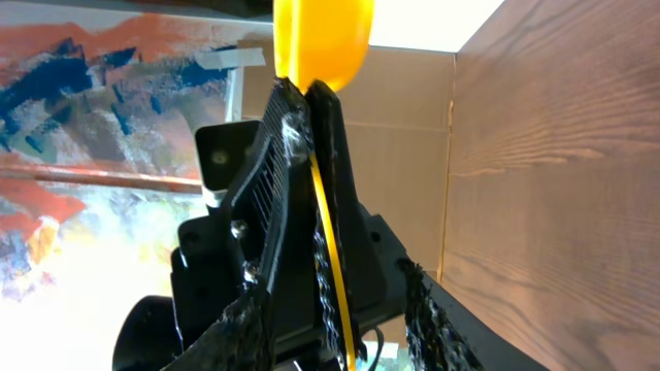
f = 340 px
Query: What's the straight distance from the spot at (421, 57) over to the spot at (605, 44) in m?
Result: Around 0.551 m
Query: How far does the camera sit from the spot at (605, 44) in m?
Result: Around 0.402 m
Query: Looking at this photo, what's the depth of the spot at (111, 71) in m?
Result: Around 0.906 m
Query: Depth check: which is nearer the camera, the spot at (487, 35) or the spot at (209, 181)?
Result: The spot at (209, 181)
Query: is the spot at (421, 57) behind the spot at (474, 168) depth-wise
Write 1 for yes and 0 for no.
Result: 1
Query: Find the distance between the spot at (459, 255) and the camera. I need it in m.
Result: Around 0.782 m
